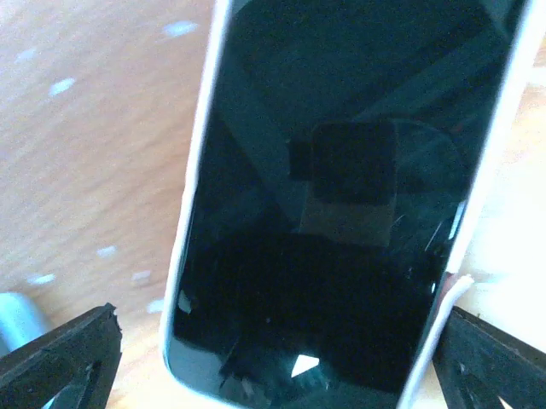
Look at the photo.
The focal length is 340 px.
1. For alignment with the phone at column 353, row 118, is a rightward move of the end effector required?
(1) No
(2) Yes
2
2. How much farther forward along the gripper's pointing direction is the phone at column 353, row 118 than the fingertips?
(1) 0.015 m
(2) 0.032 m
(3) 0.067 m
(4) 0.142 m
1
